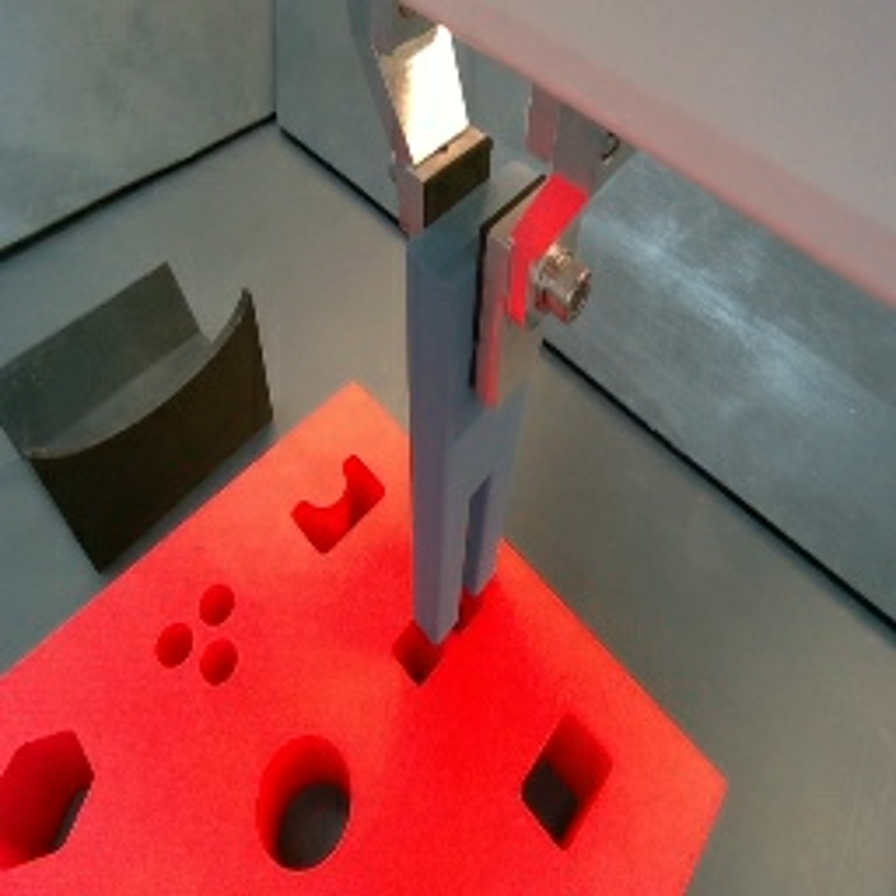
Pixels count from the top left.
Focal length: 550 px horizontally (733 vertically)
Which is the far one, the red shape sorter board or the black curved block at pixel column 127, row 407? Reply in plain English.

The black curved block is the farther one.

